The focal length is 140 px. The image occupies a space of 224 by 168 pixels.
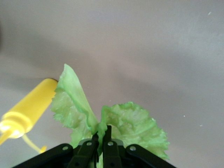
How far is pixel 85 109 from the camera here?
14.2cm

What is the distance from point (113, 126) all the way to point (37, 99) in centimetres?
18.6

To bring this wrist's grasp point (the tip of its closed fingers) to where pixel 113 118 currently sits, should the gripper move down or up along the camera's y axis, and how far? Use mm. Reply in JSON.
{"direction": "up", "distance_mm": 23}

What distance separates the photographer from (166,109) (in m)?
0.358

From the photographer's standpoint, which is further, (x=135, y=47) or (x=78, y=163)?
(x=135, y=47)

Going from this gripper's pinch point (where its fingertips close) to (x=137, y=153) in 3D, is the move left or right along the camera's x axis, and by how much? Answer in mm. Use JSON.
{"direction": "right", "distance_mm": 30}

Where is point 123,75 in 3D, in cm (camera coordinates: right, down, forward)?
(2.6, -2.2, 31.6)

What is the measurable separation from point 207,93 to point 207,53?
0.338 feet

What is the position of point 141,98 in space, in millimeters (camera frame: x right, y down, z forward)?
(72, 35, 344)

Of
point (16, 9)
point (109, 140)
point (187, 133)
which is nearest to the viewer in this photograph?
point (109, 140)

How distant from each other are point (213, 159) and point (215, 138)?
0.325 feet

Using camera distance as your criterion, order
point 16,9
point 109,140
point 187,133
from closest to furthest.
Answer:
point 109,140 → point 16,9 → point 187,133

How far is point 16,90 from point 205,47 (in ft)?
1.507

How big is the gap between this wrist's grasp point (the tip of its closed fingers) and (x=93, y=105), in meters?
0.200

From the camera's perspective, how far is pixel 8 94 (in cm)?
36.1

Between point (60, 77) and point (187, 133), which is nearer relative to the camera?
point (60, 77)

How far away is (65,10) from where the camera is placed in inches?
10.19

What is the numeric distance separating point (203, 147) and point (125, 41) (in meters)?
0.410

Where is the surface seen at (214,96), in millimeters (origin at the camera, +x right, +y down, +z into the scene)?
(252, 30, 333)

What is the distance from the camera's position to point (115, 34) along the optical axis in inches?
10.84

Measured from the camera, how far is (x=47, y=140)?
0.443 m

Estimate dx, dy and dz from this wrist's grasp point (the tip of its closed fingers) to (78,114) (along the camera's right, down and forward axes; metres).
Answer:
(-0.026, -0.028, -0.018)

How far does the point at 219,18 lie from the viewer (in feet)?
0.829

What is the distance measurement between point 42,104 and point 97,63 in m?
0.142

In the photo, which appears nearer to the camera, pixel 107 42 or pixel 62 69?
pixel 107 42

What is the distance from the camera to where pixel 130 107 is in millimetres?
144

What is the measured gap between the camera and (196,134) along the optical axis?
396 mm
